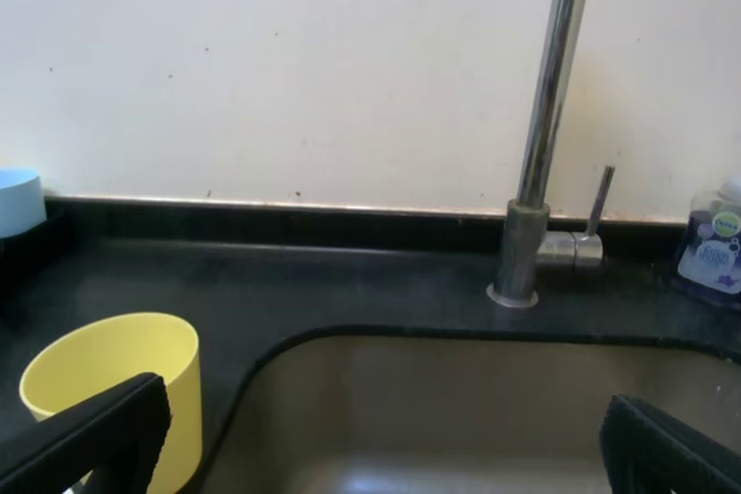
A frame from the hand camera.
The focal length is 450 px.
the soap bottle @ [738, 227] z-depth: 0.407m
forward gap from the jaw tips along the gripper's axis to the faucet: 0.275m
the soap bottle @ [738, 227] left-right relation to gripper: right
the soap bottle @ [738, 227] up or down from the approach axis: down
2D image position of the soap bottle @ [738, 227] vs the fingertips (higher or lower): higher
